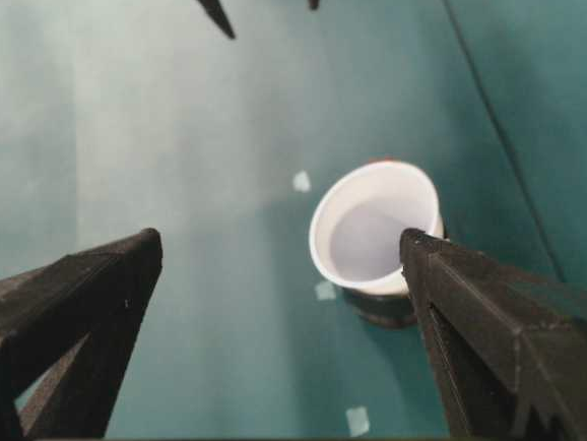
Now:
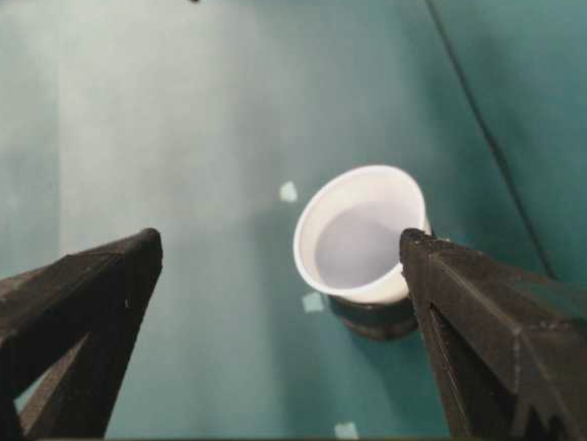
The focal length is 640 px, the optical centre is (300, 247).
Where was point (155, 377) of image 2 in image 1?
[171, 362]
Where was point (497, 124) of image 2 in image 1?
[508, 119]
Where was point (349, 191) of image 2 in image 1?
[365, 185]
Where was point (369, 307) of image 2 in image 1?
[380, 299]
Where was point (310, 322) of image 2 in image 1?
[323, 312]
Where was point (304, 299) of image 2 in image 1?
[317, 287]
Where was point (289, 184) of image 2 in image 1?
[303, 174]
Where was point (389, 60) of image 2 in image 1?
[403, 53]
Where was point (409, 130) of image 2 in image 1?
[422, 123]
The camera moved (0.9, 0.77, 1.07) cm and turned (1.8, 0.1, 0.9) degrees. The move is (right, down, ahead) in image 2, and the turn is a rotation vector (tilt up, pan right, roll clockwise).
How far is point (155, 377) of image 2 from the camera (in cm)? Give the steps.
Match in image 1: (171, 362)
Lens distortion: small
Corrected for the turn = (171, 362) rotated by (-1.8, -0.1, -0.9) degrees = (171, 385)
Parallax in x = 171 - 155 = 16 px
Pixels from centre = 171 - 300 = -129 px
Depth = (focal length × move right - pixels from centre × move ahead) / parallax = (640 × 0.9 - (-129) × 1.07) / 16 = (576 - (-138.03)) / 16 = 714.03 / 16 = 44.6 cm
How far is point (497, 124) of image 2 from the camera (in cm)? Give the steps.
Match in image 1: (508, 119)
Lens distortion: small
Corrected for the turn = (508, 119) rotated by (-1.8, -0.1, -0.9) degrees = (504, 137)
Parallax in y = 137 - 124 = 13 px
Pixels from centre = 137 - 247 = -110 px
Depth = (focal length × move down - pixels from centre × move ahead) / parallax = (640 × 0.77 - (-110) × 1.07) / 13 = (492.8 - (-117.7)) / 13 = 610.5 / 13 = 47.0 cm
